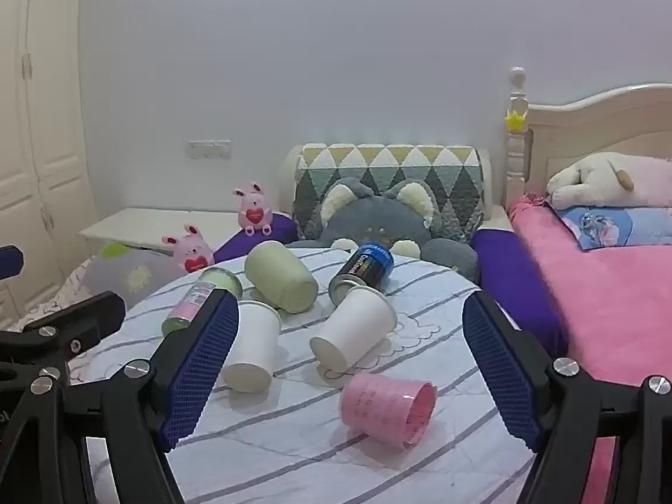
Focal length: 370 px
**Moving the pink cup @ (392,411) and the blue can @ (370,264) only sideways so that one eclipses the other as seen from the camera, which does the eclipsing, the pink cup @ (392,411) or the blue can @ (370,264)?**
the pink cup

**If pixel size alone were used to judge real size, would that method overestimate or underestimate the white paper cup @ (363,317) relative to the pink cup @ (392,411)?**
underestimate

